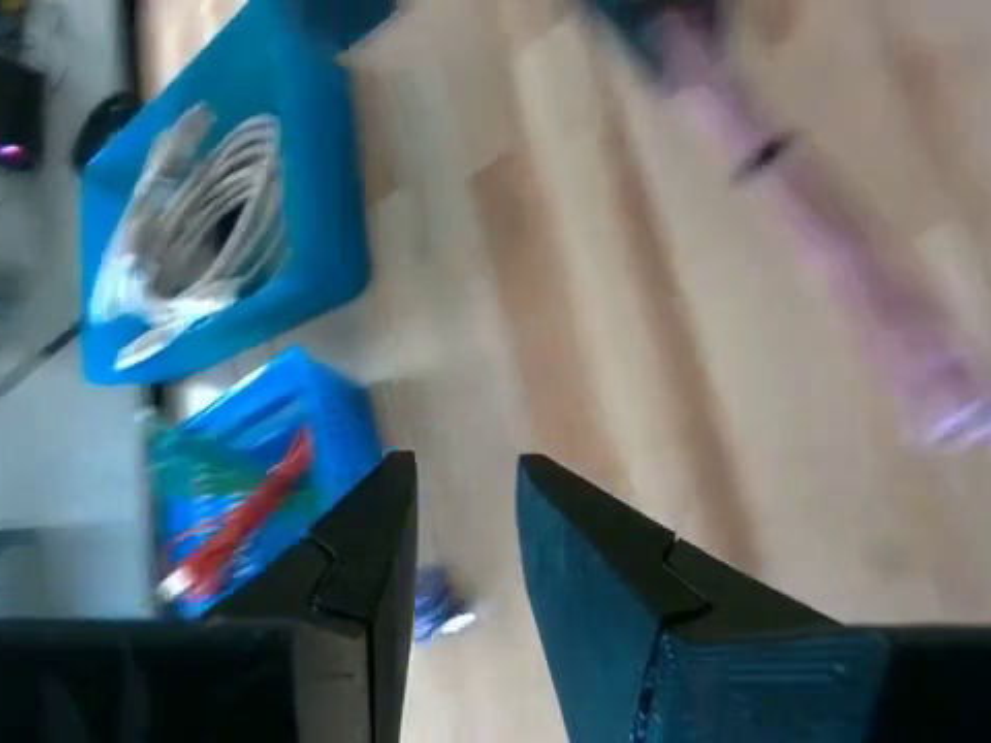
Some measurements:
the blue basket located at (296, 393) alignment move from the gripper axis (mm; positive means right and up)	[-71, -80]
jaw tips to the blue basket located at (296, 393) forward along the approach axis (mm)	253
